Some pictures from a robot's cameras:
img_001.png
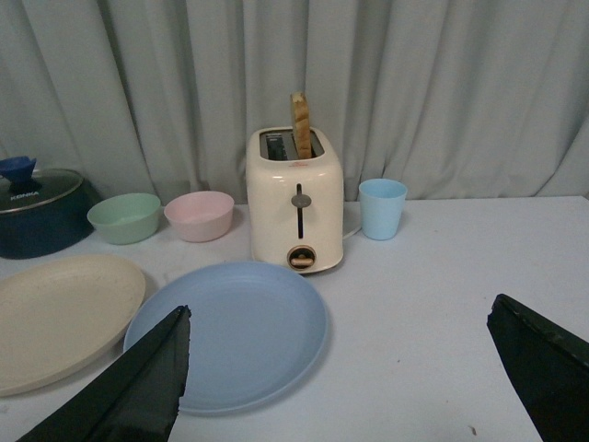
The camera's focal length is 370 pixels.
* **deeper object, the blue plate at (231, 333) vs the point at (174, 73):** the point at (174, 73)
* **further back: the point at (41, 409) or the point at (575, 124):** the point at (575, 124)
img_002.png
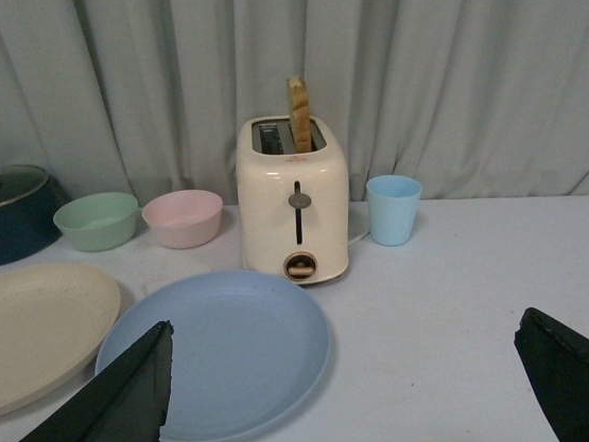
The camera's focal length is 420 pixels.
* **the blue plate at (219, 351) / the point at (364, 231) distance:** 30 centimetres
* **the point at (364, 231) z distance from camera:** 64 centimetres
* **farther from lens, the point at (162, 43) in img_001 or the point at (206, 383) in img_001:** the point at (162, 43) in img_001
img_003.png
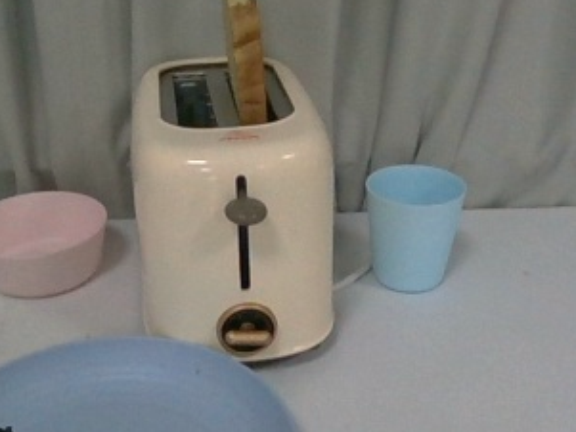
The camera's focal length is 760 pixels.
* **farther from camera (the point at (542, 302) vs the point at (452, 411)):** the point at (542, 302)
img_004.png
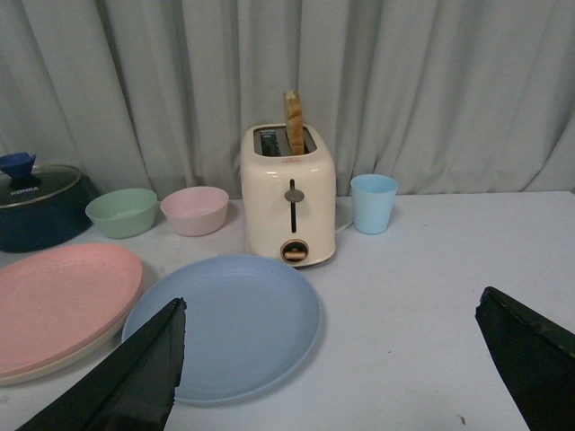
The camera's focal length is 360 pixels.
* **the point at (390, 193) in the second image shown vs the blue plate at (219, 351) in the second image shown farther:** the point at (390, 193) in the second image shown
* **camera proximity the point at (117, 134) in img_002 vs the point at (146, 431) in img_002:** the point at (146, 431) in img_002
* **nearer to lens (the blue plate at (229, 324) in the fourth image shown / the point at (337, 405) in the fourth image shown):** the point at (337, 405) in the fourth image shown
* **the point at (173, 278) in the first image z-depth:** 54 centimetres
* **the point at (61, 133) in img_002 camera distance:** 63 centimetres
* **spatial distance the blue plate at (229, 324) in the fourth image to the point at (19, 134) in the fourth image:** 53 centimetres
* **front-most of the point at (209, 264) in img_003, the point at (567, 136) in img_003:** the point at (209, 264) in img_003
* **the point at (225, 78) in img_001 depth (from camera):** 58 centimetres
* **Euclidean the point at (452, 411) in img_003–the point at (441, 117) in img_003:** 29 centimetres
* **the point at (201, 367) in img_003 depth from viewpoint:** 49 centimetres
